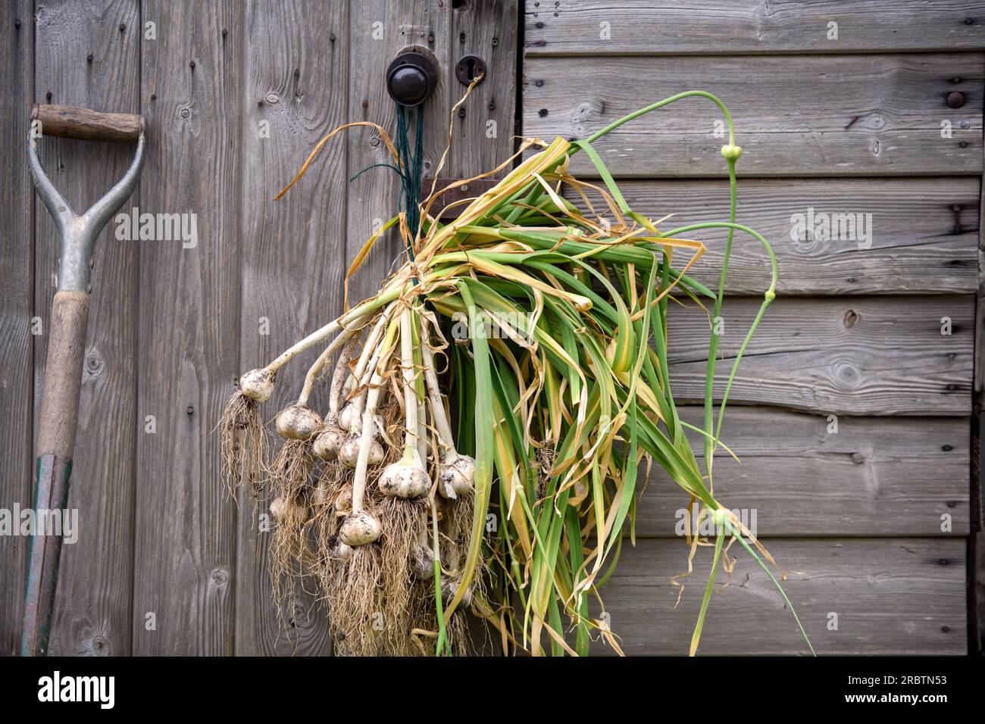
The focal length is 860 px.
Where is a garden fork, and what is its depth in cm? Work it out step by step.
Pixel: (68, 341)
Edge pixels: (32, 653), (88, 110)
Size in the image = sqrt((88 - 32)^2 + (653 - 110)^2) = 546 px
True size: about 54.0 cm
Depth = focal length * true size / size in the image = 860 * 54.0 / 546 = 85.1 cm
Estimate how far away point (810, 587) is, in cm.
90.9
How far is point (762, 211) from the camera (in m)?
0.907
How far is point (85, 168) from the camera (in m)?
0.931
